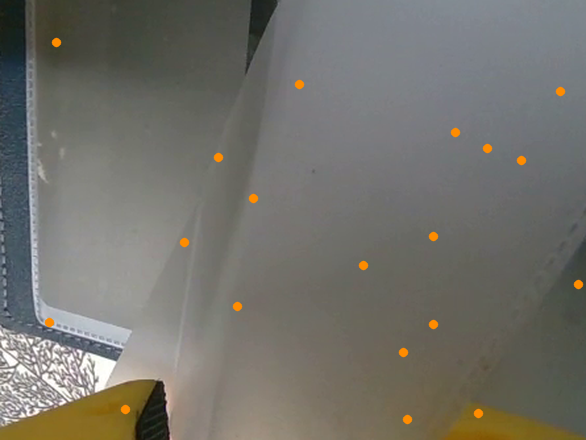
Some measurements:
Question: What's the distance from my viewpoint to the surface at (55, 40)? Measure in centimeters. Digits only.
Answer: 10.5

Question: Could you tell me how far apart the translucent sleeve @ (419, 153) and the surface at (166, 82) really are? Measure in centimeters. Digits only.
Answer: 5.5

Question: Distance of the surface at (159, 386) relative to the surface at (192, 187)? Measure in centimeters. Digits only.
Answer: 4.0

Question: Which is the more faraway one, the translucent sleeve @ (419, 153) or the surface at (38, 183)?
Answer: surface at (38, 183)

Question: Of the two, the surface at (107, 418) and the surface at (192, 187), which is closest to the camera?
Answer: surface at (107, 418)

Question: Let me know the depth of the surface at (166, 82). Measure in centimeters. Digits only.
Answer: 10.1

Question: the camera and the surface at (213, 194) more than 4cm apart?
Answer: yep

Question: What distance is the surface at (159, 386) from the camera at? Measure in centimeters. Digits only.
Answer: 8.7

